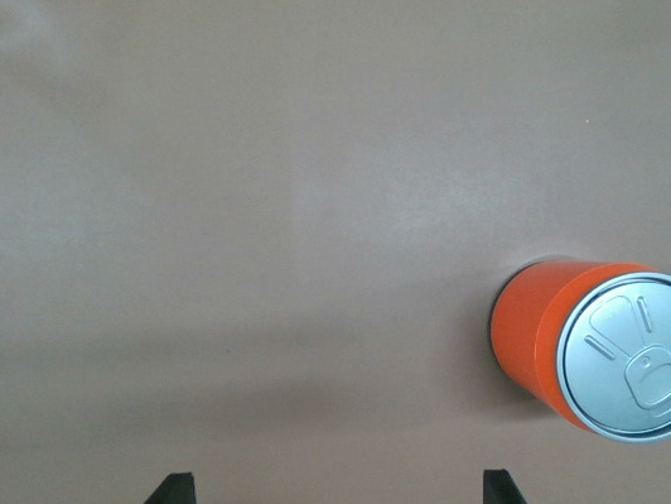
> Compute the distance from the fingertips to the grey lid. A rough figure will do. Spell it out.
sixteen inches
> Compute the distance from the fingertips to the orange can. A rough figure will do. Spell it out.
fifteen inches
